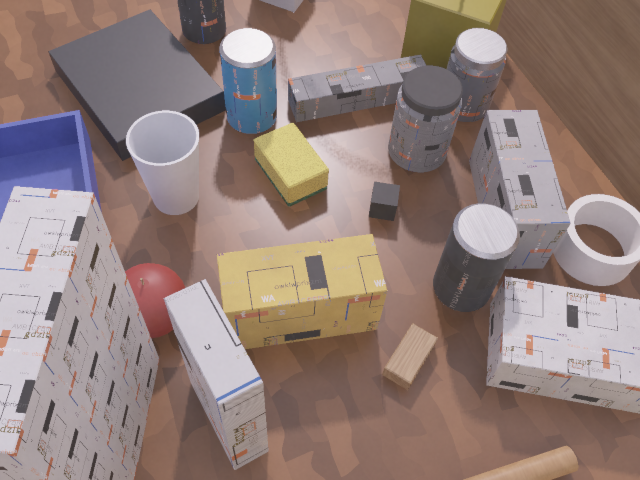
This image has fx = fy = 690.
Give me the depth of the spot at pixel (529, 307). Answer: around 69.9 cm
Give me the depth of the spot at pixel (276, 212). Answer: around 82.6 cm
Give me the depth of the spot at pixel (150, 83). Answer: around 88.3 cm
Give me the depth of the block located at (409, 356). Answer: around 71.0 cm
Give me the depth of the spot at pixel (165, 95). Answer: around 87.3 cm
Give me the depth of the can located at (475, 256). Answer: around 66.6 cm
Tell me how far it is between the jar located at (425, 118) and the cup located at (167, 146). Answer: around 29.9 cm
